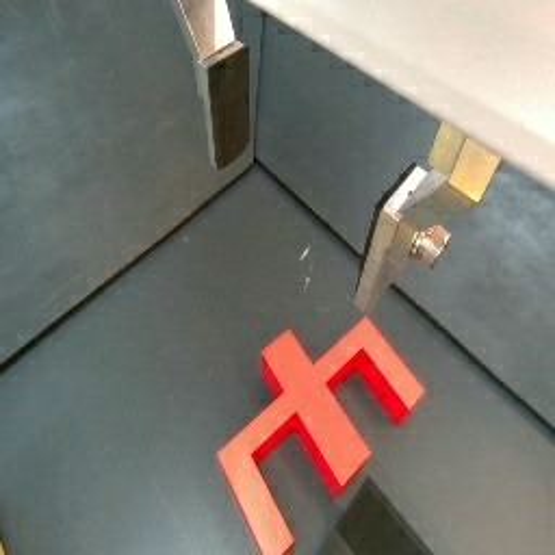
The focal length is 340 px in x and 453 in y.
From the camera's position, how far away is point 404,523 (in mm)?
223

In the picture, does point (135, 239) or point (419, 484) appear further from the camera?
point (135, 239)

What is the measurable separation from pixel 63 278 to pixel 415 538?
1.109 ft

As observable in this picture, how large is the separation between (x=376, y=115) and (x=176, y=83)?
22.1cm

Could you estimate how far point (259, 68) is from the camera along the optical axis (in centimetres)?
43.7

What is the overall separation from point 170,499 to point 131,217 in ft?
0.699

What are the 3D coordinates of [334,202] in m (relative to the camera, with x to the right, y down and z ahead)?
(0.073, -0.066, 0.386)

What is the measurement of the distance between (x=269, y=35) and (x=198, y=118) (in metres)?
0.128

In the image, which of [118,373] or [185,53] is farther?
[185,53]

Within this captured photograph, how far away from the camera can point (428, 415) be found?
0.968 ft

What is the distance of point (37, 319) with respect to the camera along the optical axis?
31.6cm

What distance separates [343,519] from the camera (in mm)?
244

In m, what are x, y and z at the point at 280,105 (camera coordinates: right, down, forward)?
(0.012, -0.163, 0.422)

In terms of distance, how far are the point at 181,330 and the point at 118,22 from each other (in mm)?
243

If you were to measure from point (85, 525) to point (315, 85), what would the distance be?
1.290 ft

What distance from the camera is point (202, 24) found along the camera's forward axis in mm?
141

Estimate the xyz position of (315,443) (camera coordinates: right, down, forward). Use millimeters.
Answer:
(33, 92, 255)

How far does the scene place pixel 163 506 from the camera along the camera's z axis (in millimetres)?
260

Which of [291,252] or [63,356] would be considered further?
[291,252]

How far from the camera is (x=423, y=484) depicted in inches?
10.59

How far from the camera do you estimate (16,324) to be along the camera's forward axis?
30.7 centimetres

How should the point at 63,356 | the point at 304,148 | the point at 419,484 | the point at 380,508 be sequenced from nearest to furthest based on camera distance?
the point at 380,508 → the point at 419,484 → the point at 63,356 → the point at 304,148

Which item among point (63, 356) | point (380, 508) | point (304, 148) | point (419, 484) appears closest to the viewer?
point (380, 508)
